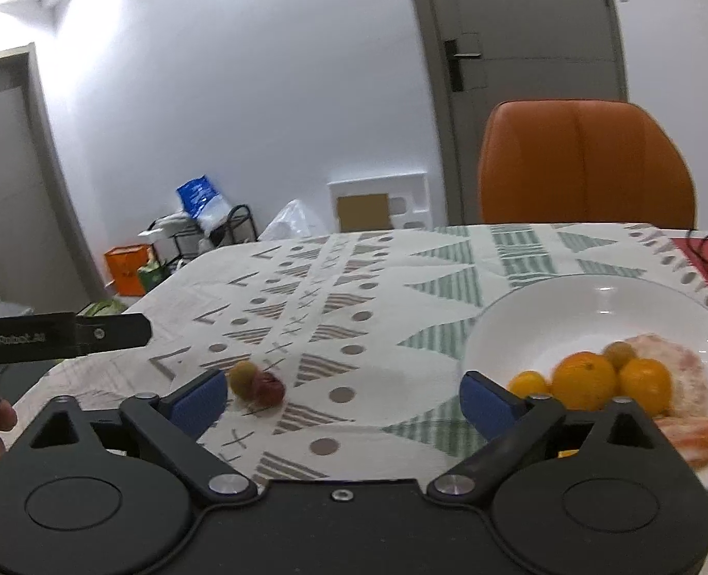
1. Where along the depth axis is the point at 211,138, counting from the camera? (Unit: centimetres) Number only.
182.4
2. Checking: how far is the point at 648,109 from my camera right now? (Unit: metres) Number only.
1.033
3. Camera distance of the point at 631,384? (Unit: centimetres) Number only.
17.5
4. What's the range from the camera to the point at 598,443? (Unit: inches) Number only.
2.4
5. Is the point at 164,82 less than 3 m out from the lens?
yes
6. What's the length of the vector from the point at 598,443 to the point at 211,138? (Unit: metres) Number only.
2.097
